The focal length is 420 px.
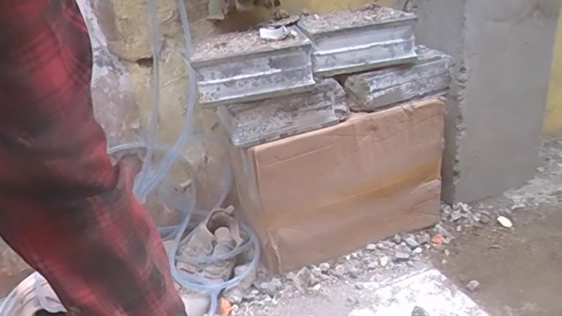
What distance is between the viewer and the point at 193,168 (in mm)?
940

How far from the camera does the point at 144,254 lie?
0.321m

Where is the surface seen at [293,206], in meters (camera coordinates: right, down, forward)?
(0.024, 0.091, 0.795)

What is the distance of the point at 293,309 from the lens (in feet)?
2.596

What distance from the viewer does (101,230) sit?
283 mm

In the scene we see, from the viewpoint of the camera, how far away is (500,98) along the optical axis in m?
0.928

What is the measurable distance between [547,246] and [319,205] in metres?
0.507

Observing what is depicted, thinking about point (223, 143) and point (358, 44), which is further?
point (223, 143)

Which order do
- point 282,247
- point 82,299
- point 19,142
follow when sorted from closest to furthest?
point 19,142 < point 82,299 < point 282,247

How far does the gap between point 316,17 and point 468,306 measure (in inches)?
23.65

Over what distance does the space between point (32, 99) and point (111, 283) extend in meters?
0.141

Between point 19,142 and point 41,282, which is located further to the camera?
point 41,282

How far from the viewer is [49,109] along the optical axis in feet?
0.793

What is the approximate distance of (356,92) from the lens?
777 mm

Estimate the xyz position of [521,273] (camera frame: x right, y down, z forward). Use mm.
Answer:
(468, 224, 826)

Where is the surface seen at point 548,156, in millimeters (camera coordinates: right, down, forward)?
(798, -3, 1268)

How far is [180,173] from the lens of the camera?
0.936m

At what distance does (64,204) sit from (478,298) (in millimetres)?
744

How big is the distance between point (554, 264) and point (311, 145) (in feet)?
1.795

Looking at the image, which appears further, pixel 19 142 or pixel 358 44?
pixel 358 44

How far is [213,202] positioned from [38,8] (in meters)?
0.776

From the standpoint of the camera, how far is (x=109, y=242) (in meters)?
0.289

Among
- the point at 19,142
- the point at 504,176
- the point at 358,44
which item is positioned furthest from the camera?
the point at 504,176
